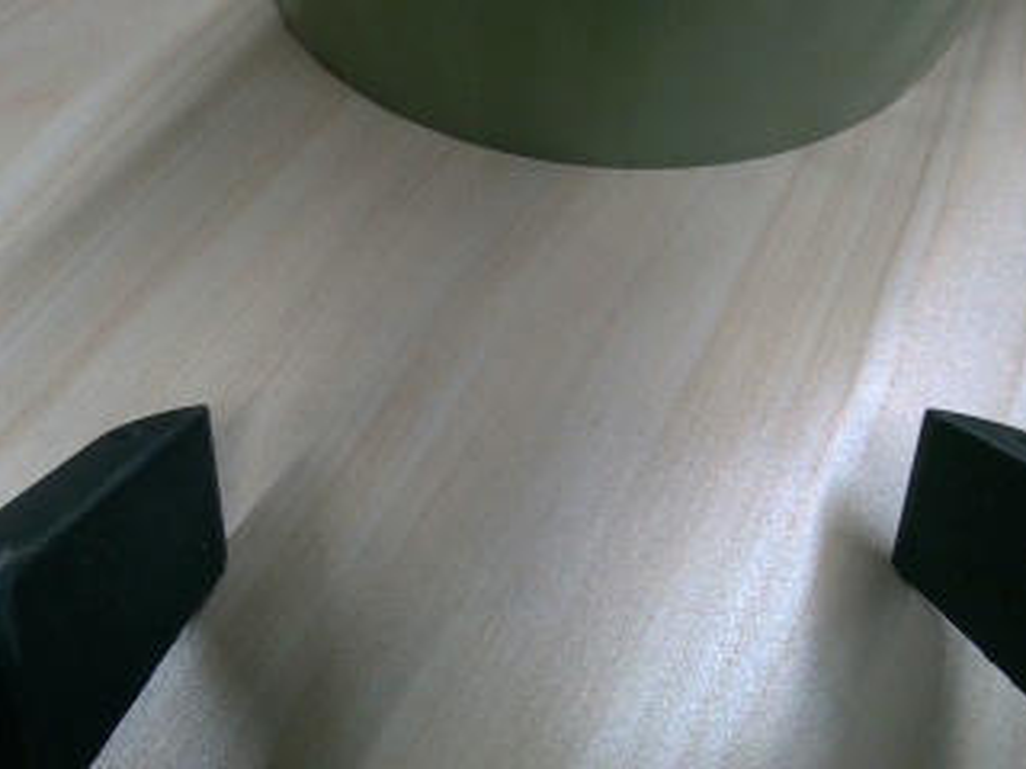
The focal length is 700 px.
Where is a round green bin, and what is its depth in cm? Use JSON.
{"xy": [630, 84], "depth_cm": 10.9}
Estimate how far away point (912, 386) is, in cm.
10.9
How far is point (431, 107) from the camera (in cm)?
12.7
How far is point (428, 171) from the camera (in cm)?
12.9
